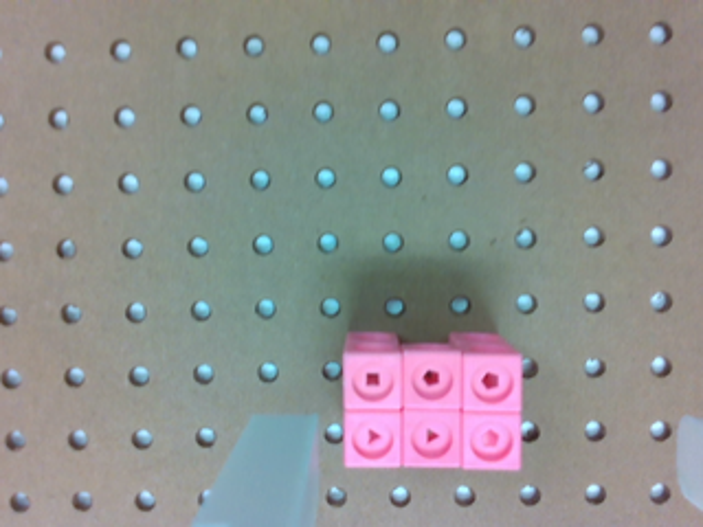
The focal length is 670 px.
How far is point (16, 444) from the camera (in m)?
0.268
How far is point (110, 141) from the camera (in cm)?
25.9
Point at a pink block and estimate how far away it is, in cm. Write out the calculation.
Position in the image: (372, 433)
Opposite edges: (346, 439), (400, 439)
Span in pixels = 400 − 346 = 54 px
Real span ≈ 1.8 cm
Depth = focal length × real span ÷ span in pixels = 670 × 1.8 ÷ 54 = 22.3 cm
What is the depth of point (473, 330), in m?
0.260
